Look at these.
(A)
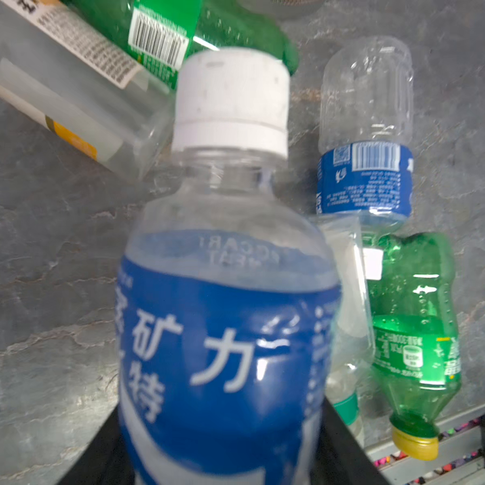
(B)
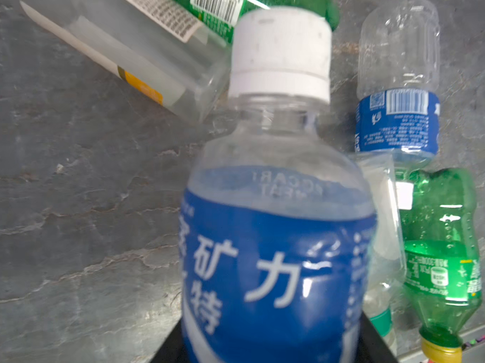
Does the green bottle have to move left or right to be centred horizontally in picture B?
left
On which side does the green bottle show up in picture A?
right
